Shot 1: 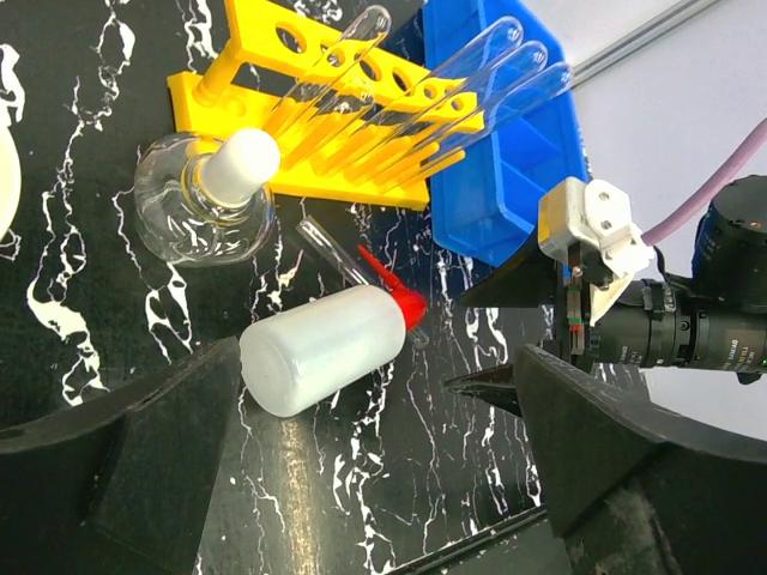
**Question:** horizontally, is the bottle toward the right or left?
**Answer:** left

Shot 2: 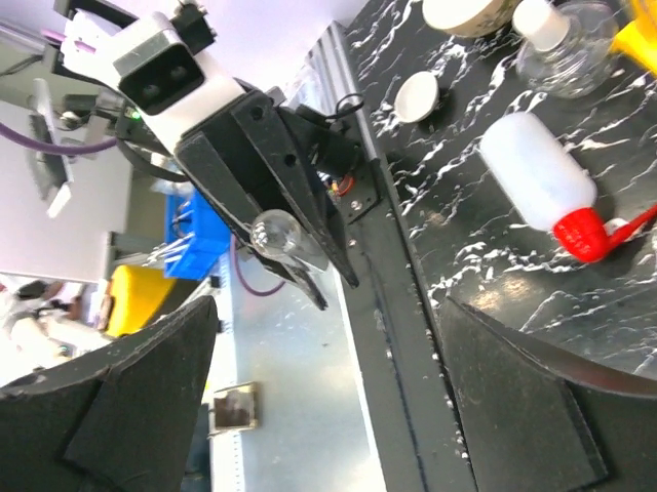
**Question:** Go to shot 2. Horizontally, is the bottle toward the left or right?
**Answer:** right

